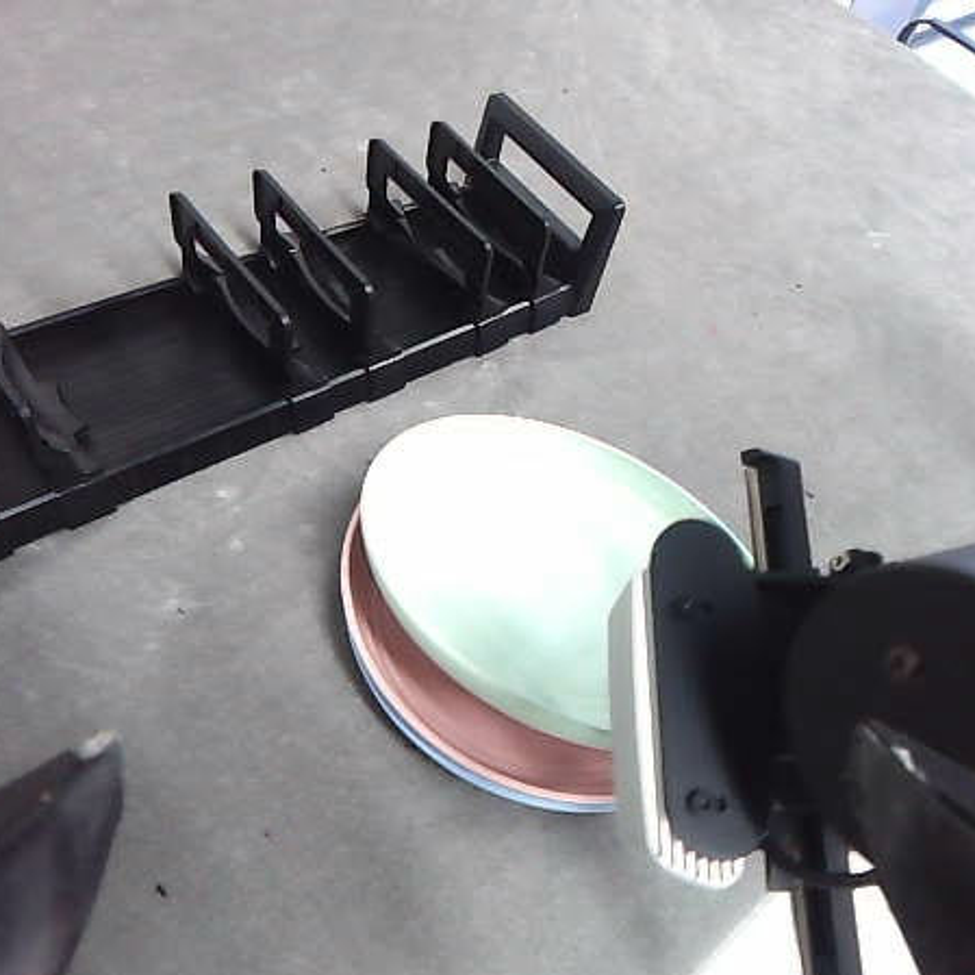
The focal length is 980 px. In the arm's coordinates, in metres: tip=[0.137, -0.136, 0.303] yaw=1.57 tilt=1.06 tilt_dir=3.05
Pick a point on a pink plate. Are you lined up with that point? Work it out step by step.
Pink plate: pixel (500, 754)
Going straight down, the gripper lands: below the image
Offset right in the image ≈ 0.045 m
Offset up in the image ≈ 0.135 m
Image right, in the arm's axes = (cos(yaw), sin(yaw)) = (cos(1.57), sin(1.57)) = (0.001, 1.000)
Image up, in the arm's axes = (-sin(yaw), cos(yaw)) = (-1.000, 0.001)
Move = offset right × image right + offset up × image up = 0.045 × (0.001, 1.000) + 0.135 × (-1.000, 0.001) = (-0.135, 0.045) m
Target = tip + move = (0.137, -0.136) + (-0.135, 0.045) = (0.002, -0.091) m
Distance to move = √((-0.135)² + 0.045²) = 0.142 m
Lined up (within 0.02 m)? 0.142 ≥ 0.02, so no
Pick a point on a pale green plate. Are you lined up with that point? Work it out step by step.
Pale green plate: pixel (509, 526)
Going straight down, the gripper lands: below the image
Offset right in the image ≈ 0.047 m
Offset up in the image ≈ 0.242 m
Image right, in the arm's axes = (cos(yaw), sin(yaw)) = (cos(1.57), sin(1.57)) = (0.001, 1.000)
Image up, in the arm's axes = (-sin(yaw), cos(yaw)) = (-1.000, 0.001)
Move = offset right × image right + offset up × image up = 0.047 × (0.001, 1.000) + 0.242 × (-1.000, 0.001) = (-0.242, 0.047) m
Target = tip + move = (0.137, -0.136) + (-0.242, 0.047) = (-0.105, -0.089) m
Distance to move = √((-0.242)² + 0.047²) = 0.247 m
Lined up (within 0.02 m)? 0.247 ≥ 0.02, so no
